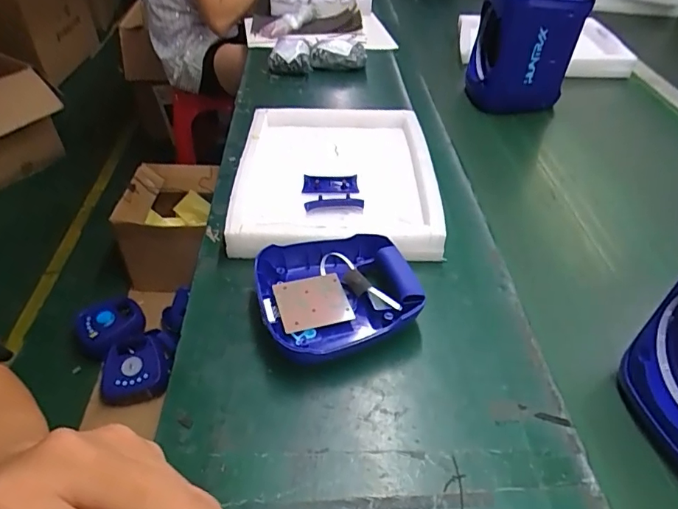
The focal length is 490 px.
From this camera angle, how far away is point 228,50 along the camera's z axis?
1433 millimetres

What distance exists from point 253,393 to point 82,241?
150.1cm

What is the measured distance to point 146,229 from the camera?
1.455 meters

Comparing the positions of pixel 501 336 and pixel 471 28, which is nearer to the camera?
pixel 501 336

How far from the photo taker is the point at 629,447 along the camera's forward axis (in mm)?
516

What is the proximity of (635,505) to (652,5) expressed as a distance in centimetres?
184.8

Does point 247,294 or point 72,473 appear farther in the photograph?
point 247,294

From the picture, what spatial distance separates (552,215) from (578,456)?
466 millimetres

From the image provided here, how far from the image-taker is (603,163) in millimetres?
1137

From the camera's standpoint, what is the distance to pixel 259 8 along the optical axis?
1.423 meters

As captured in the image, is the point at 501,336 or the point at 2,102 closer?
the point at 501,336

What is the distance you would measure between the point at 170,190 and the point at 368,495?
4.379 feet

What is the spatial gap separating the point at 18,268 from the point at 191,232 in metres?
0.982

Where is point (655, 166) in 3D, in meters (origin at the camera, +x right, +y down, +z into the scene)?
(0.685, -0.191, 1.068)

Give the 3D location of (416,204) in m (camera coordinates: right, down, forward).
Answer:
(0.110, -0.070, 0.697)

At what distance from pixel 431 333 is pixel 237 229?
271 mm

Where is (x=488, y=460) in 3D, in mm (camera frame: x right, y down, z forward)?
(137, 190, 455)

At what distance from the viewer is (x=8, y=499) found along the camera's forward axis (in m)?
0.158

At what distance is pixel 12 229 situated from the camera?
77.25 inches

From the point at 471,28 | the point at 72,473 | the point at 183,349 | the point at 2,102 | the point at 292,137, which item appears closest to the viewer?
the point at 72,473

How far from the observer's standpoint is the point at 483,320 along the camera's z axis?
579 mm

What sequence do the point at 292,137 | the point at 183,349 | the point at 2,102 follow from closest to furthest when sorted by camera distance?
1. the point at 183,349
2. the point at 292,137
3. the point at 2,102

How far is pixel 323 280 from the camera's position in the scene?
1.914 feet
